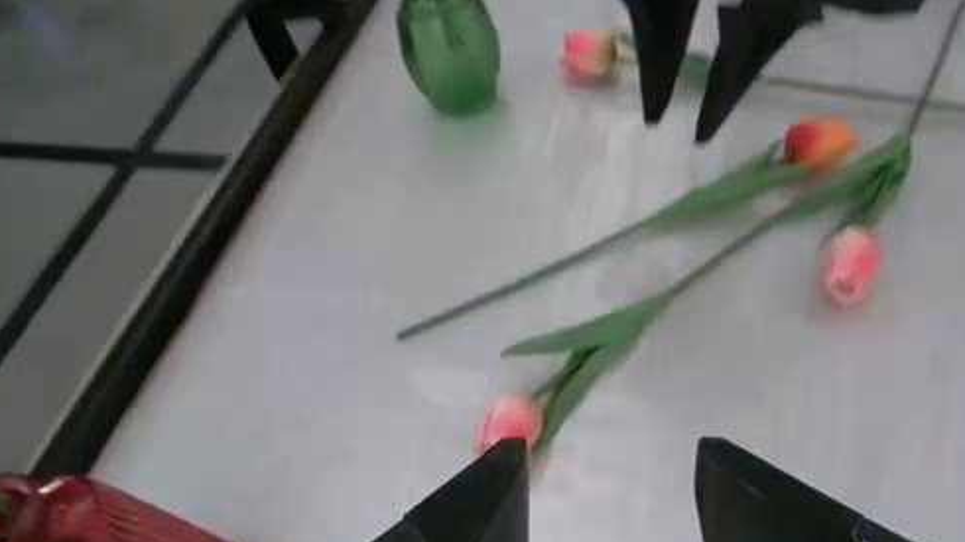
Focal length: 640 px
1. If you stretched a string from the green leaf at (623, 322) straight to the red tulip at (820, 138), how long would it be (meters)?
0.184 meters.
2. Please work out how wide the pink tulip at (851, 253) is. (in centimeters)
3.1 centimeters.
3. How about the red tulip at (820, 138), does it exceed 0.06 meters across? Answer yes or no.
No.
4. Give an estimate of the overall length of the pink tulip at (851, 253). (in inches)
1.8 inches.
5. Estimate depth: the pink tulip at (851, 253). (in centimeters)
35.7 centimeters.
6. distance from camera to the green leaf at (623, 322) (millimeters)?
375 millimeters.
